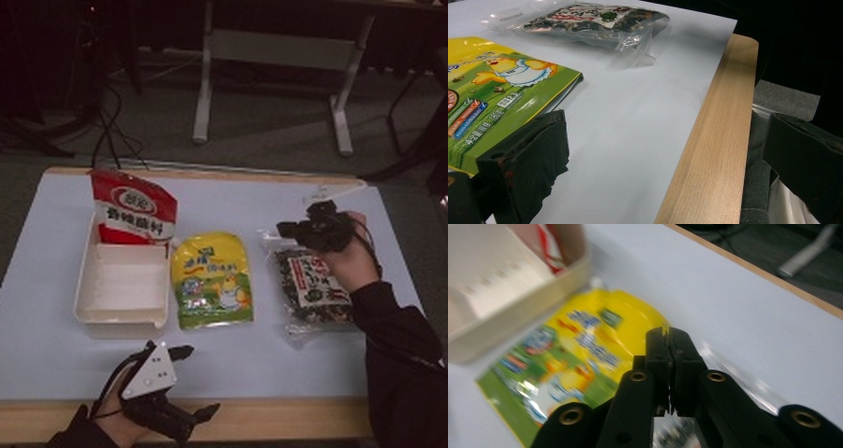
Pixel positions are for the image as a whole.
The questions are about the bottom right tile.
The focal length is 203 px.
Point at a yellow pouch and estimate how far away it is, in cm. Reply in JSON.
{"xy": [583, 350], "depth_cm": 22.9}
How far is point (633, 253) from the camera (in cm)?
35.2
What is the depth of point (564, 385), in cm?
20.8
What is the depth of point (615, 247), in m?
0.36
